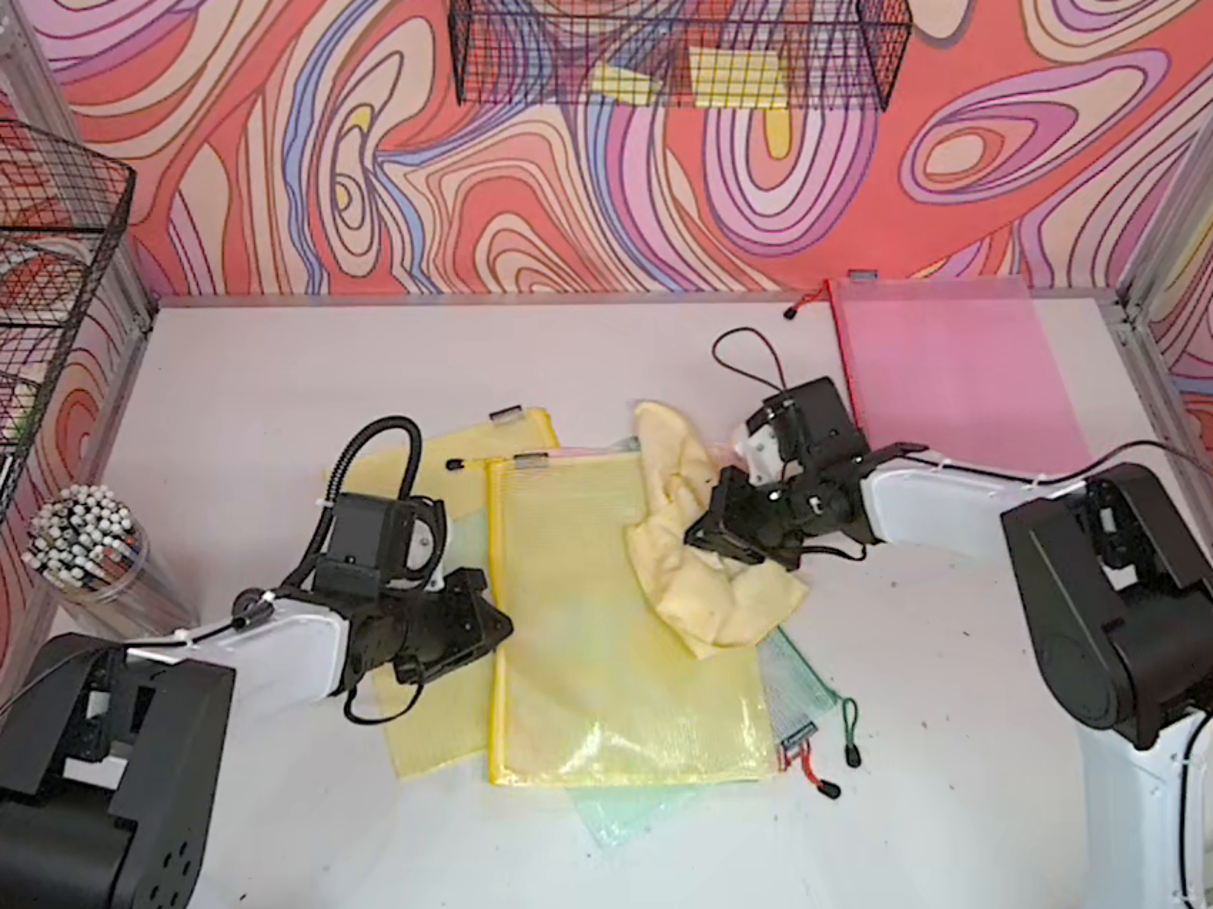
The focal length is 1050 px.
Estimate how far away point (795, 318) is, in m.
1.214
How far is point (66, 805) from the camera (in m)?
0.469
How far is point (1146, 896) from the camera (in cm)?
62.3
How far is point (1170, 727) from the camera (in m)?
0.576
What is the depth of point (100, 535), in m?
0.810
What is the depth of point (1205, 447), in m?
1.156
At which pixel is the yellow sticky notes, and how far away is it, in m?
(724, 83), 0.845 m
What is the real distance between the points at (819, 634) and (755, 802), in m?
0.178
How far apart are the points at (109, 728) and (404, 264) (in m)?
0.787
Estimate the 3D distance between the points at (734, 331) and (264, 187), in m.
0.571
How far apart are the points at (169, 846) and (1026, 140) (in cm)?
103.8
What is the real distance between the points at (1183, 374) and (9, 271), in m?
1.222
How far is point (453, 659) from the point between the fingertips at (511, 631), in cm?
10.0
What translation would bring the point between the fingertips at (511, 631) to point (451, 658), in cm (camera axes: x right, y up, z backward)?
-4.1, -0.1, 9.4
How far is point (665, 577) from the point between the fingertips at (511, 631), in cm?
15.1
